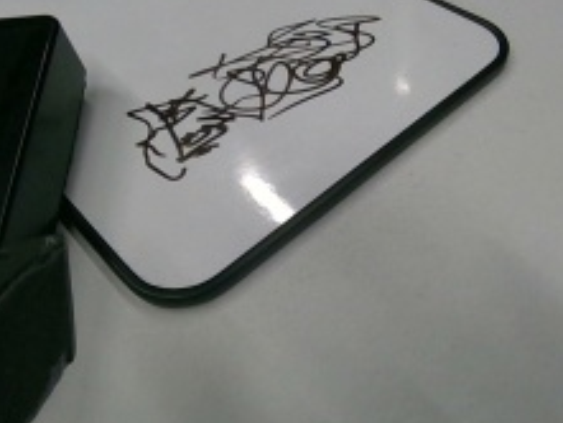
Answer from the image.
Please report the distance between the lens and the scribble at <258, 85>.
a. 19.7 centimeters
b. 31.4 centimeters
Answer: a
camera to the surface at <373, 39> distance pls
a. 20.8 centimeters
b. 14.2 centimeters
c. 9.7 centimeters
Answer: a
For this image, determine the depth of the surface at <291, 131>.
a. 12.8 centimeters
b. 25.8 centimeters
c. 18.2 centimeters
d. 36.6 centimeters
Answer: c
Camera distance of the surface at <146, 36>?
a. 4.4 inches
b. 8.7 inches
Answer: b
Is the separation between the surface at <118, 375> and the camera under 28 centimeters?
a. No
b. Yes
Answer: b
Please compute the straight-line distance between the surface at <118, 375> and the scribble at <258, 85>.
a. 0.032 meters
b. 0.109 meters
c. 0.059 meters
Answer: b
